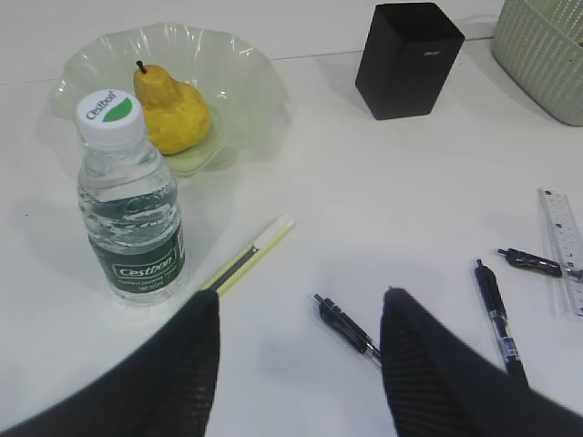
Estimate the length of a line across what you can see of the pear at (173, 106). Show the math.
Real size: about 7.8 cm
Edge pixels: (160, 66), (187, 148)
Size in the image = sqrt((187 - 160)^2 + (148 - 66)^2) = 86 px
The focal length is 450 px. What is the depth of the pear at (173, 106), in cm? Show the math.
Distance = focal length * real size / size in the image = 450 * 7.8 / 86 = 40.8 cm
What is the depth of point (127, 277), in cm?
30.8
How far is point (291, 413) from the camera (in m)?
0.317
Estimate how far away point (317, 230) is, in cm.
41.9
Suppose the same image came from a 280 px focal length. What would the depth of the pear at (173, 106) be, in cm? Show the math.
Distance = focal length * real size / size in the image = 280 * 7.8 / 86 = 25.4 cm
